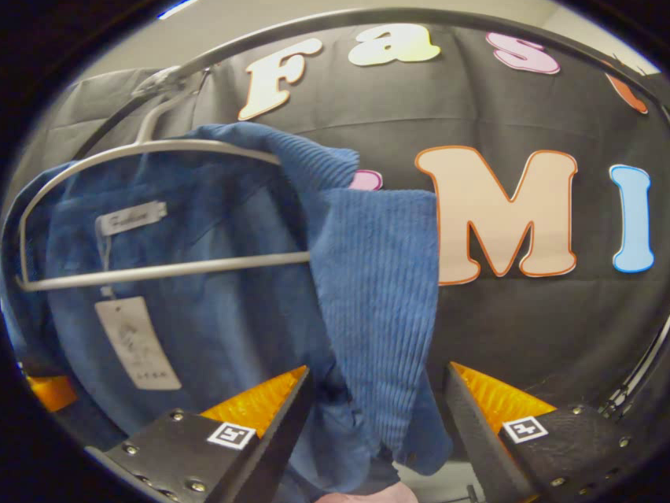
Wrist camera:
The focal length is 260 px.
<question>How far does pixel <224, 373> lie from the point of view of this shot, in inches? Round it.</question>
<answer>That's 6 inches.</answer>
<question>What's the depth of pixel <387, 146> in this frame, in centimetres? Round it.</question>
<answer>About 47 centimetres from the camera.</answer>
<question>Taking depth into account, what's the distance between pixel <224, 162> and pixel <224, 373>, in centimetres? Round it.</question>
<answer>Roughly 17 centimetres.</answer>
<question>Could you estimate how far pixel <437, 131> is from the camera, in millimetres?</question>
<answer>Estimated at 421 millimetres.</answer>
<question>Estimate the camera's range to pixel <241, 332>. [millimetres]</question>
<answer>It's about 159 millimetres away.</answer>
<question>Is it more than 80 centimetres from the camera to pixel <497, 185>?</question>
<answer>no</answer>
